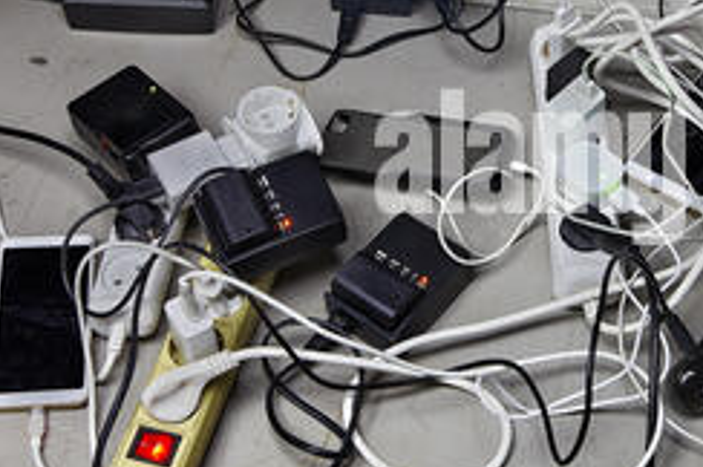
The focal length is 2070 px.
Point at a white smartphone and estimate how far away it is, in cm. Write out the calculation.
Location: (36, 327)
Edge pixels: (30, 407), (38, 237)
Size in the image = sqrt((38 - 30)^2 + (407 - 237)^2) = 170 px
Physical size: about 12.0 cm
Distance from the camera = focal length * physical size / size in the image = 2070 * 12.0 / 170 = 146.1 cm
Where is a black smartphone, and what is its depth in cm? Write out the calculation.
Location: (413, 148)
Edge pixels: (324, 142), (514, 154)
Size in the image = sqrt((514 - 324)^2 + (154 - 142)^2) = 190 px
Physical size: about 14.1 cm
Distance from the camera = focal length * physical size / size in the image = 2070 * 14.1 / 190 = 153.6 cm
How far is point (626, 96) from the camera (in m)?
1.554
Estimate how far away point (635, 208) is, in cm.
145.9
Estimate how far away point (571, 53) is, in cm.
154.6
